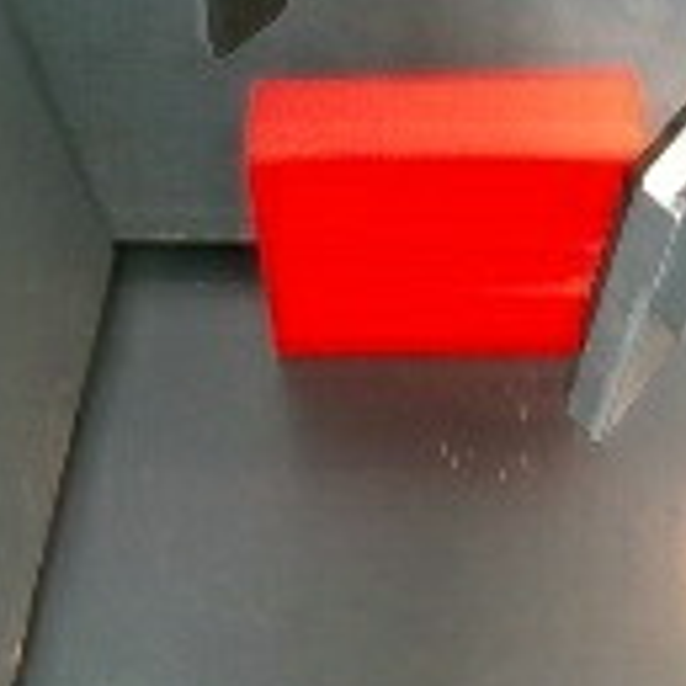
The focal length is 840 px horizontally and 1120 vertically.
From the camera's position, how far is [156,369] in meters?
0.260

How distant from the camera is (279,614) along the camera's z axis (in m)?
0.221

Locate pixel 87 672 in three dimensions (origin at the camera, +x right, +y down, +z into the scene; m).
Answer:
(-0.066, 0.064, 0.216)

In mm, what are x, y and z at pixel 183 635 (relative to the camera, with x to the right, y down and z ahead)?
(-42, 58, 219)

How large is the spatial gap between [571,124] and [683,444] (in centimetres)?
8.0

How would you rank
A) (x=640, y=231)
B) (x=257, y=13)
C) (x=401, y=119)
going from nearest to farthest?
1. (x=640, y=231)
2. (x=257, y=13)
3. (x=401, y=119)

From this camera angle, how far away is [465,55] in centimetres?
25.7

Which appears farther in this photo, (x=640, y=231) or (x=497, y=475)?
(x=497, y=475)

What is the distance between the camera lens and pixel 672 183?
10.5cm

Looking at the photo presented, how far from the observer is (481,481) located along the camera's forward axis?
23.5 cm

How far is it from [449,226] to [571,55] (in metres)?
0.068

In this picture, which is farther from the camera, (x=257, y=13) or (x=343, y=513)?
(x=343, y=513)

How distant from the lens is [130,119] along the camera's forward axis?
10.60 inches

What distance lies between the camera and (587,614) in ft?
0.705

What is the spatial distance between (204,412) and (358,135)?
0.269ft

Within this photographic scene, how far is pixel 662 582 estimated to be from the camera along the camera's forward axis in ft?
0.715

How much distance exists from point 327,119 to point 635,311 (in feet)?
0.380

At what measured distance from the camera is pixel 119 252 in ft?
0.927

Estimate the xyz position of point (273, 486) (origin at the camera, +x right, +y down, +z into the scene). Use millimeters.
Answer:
(-20, 31, 238)

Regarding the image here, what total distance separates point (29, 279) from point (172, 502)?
0.065 m

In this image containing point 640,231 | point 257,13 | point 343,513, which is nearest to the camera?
point 640,231

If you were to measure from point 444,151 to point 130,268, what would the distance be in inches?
4.77

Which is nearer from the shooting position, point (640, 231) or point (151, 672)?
point (640, 231)
